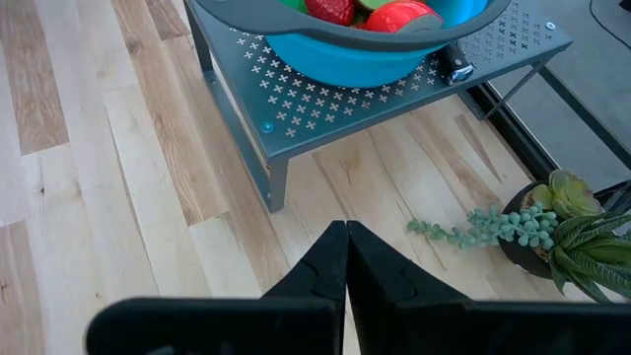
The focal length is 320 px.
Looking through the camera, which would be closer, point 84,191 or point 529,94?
point 84,191

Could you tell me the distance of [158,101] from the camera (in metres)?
0.39

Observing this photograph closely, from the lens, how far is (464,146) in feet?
1.35

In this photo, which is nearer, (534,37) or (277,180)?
(277,180)

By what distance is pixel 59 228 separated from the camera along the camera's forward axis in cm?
31.6

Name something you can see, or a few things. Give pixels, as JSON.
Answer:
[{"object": "trailing sprig", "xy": [473, 227]}]

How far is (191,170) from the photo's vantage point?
358 mm

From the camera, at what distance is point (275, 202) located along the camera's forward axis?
0.32 meters

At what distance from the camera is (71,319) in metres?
0.28

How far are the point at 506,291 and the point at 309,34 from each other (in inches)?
13.15

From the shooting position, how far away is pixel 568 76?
1.77 m

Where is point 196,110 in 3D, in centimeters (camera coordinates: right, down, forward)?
(-14.7, -8.3, 39.0)

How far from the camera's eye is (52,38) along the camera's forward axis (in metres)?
0.41

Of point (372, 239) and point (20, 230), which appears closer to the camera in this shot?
point (372, 239)

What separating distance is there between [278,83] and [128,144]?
0.22 m

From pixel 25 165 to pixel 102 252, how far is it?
0.14 meters

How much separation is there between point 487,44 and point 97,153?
41.7 centimetres

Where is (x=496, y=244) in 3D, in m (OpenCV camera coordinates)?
(0.184, 0.067, 0.325)
